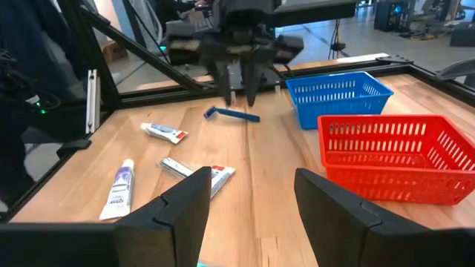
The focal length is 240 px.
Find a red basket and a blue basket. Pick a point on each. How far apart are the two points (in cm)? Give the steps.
Red basket: at (398, 158), depth: about 32.3 cm
Blue basket: at (353, 89), depth: about 45.8 cm
Difference in the image plane: about 11.8 cm
Depth difference = 45.8 - 32.3 = 13.5 cm
Distance = sqrt(difference in the image plane^2 + depth difference^2) = sqrt(11.8^2 + 13.5^2) = 17.9 cm
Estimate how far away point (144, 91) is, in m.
0.643
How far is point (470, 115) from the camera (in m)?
0.390
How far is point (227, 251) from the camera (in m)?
0.246
